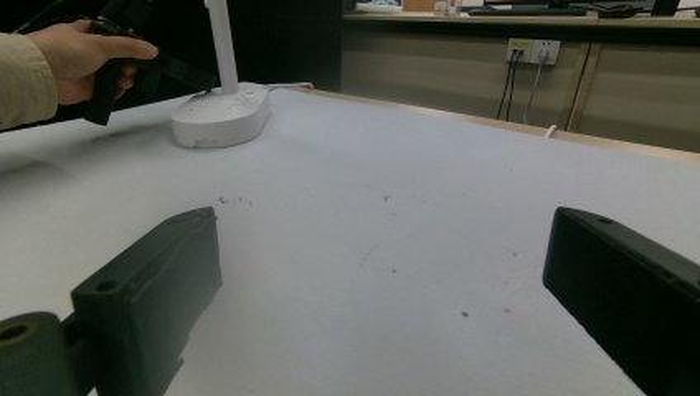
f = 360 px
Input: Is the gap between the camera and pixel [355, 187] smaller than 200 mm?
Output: no
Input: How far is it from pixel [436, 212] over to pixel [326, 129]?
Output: 21.6 cm
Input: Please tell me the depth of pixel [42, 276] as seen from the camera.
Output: 21.3 cm
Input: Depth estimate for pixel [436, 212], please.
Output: 26.6 cm
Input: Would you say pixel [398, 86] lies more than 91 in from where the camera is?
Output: no
